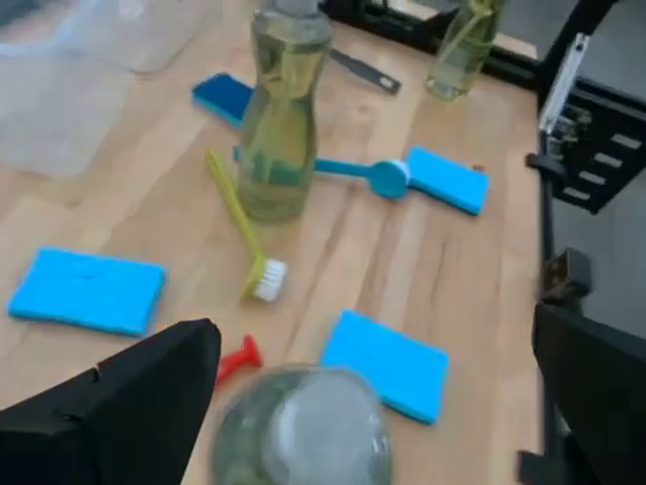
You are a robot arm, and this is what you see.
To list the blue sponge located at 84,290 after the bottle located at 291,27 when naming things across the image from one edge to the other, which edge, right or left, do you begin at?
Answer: Right.
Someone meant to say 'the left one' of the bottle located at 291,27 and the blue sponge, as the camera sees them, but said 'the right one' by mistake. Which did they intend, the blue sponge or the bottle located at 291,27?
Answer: The blue sponge.
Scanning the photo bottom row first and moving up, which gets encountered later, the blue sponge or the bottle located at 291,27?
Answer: The bottle.
